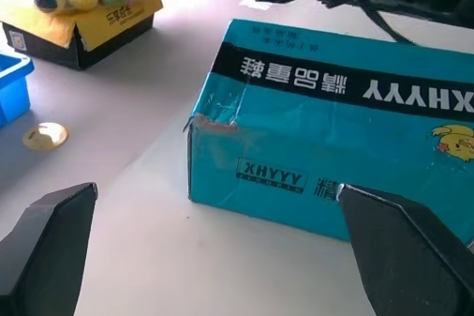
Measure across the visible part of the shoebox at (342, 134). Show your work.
True size ≈ 16.2 cm
Opposite edges: (327, 236), (357, 37)
Size in the image = sqrt((357 - 327)^2 + (236 - 37)^2) = 201 px
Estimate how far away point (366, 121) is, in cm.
25.2
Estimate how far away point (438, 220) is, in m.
0.074
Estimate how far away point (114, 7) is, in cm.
45.7
